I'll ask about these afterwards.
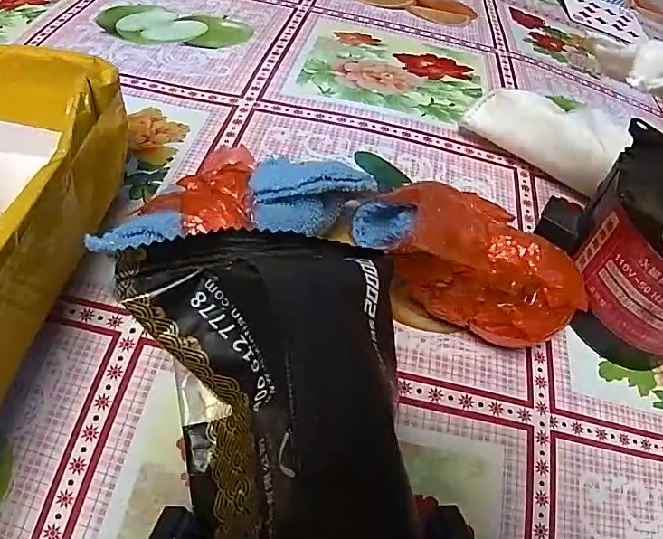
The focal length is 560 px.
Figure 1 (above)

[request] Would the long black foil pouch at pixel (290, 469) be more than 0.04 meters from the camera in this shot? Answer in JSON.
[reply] {"value": true}
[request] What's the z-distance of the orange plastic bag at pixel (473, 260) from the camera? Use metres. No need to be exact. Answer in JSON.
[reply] {"value_m": 0.15}
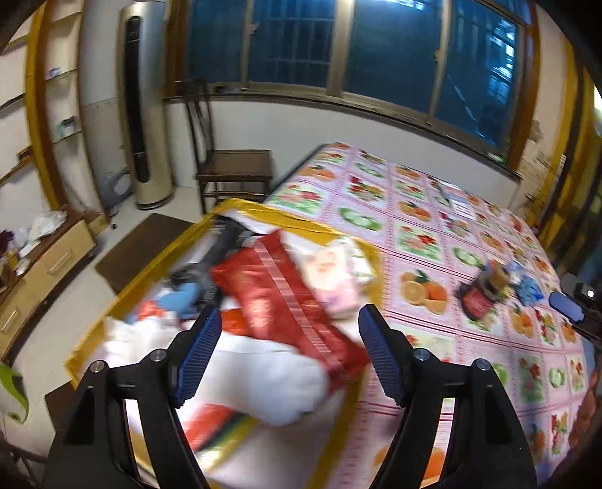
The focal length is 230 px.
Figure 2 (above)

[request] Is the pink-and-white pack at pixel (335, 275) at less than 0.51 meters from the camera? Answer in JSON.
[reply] {"value": true}
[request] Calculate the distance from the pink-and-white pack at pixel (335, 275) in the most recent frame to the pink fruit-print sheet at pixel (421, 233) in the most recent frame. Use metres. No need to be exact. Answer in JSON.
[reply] {"value_m": 0.29}
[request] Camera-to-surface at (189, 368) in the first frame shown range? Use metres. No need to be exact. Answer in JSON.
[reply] {"value_m": 0.11}
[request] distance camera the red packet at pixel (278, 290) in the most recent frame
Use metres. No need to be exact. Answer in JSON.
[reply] {"value_m": 0.20}
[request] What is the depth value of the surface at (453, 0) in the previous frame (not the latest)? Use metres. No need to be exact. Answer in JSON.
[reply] {"value_m": 0.38}
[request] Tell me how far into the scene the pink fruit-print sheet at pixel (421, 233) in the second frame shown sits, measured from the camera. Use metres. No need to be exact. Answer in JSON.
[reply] {"value_m": 0.41}
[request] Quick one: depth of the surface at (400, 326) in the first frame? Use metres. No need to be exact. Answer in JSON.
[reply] {"value_m": 0.17}
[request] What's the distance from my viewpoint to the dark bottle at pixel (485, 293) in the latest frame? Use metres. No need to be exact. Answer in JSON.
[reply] {"value_m": 0.23}
